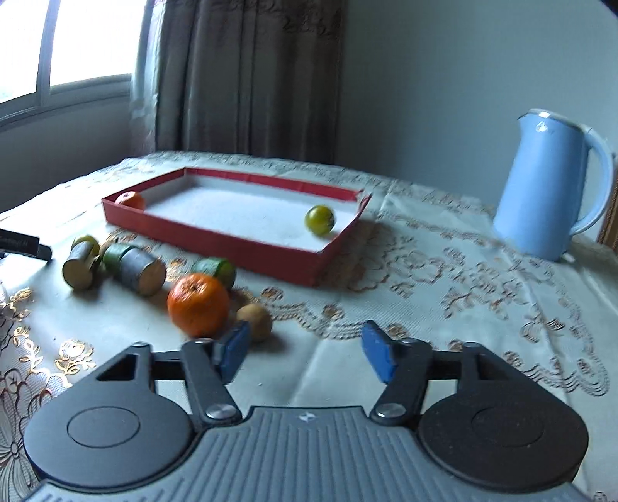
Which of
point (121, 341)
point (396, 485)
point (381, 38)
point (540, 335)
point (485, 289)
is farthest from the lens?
point (381, 38)

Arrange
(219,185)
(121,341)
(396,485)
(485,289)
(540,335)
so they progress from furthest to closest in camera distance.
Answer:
(219,185) → (485,289) → (540,335) → (121,341) → (396,485)

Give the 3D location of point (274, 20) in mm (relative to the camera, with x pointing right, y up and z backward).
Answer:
(-121, 885, -806)

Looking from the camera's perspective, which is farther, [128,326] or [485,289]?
[485,289]

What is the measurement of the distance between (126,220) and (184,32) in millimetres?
768

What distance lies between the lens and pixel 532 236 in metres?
0.351

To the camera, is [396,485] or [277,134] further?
[277,134]

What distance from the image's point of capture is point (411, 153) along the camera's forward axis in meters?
1.104

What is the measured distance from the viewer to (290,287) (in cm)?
24.5

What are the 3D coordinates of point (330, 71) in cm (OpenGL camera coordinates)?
(11.6, 88.1, -116.7)

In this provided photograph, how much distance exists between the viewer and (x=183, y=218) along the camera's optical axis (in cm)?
35.0

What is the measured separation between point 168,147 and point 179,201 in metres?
0.560

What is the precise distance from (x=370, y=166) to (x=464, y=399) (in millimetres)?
1303

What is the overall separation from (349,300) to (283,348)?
76mm

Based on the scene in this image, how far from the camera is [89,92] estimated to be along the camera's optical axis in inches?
26.19

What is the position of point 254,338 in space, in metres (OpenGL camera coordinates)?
(-0.034, -0.054, -0.183)

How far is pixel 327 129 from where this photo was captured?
4.301 ft

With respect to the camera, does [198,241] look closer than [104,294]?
No

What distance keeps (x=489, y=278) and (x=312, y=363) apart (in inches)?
9.27

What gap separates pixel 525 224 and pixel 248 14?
1.058 metres

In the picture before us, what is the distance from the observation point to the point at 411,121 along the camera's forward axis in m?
1.052

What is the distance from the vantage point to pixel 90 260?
0.211 m

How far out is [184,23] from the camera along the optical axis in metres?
0.628
